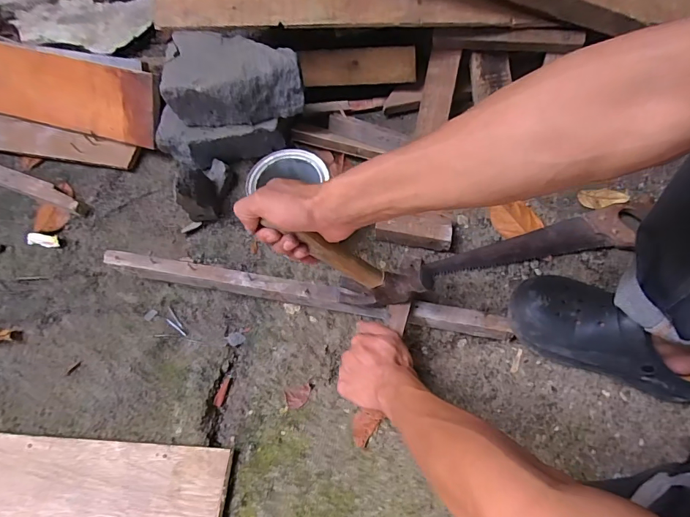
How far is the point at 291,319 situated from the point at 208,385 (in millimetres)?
146

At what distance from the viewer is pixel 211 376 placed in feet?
1.933

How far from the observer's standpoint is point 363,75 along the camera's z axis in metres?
0.733

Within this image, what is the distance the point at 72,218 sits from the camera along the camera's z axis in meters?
0.715

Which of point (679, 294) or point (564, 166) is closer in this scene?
point (564, 166)

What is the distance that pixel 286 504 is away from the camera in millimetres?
491

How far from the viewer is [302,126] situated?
0.739 m

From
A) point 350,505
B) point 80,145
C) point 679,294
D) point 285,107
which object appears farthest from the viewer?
point 80,145

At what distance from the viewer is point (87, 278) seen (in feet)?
2.212

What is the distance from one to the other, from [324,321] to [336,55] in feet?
1.455

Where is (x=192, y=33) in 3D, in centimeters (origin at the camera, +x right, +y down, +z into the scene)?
(-22.2, -33.1, 67.6)

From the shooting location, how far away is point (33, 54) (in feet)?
2.419

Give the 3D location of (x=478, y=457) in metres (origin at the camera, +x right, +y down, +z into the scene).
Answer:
(0.081, 0.120, 0.228)

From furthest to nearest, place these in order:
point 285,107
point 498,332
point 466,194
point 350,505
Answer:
point 285,107
point 498,332
point 350,505
point 466,194

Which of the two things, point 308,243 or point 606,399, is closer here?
point 308,243

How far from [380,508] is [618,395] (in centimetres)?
35.8

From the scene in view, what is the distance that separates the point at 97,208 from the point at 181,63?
27.2 centimetres

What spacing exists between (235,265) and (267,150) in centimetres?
20.8

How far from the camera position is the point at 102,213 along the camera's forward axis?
28.37 inches

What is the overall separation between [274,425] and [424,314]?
251 mm

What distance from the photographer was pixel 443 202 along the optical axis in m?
0.334

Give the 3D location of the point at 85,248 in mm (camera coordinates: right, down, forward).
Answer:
(-404, -11, 697)

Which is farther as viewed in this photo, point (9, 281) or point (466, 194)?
point (9, 281)
